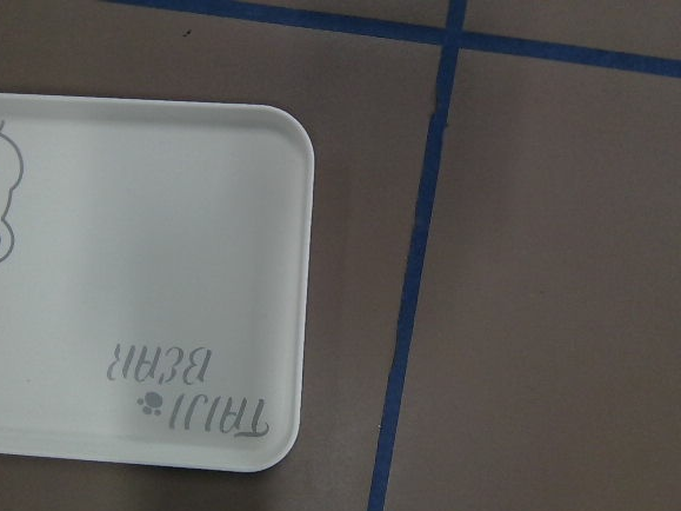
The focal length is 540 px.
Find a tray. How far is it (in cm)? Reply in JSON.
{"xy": [120, 241], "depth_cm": 34.0}
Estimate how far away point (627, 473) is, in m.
0.339
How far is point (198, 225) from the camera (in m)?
0.337
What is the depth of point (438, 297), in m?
0.336
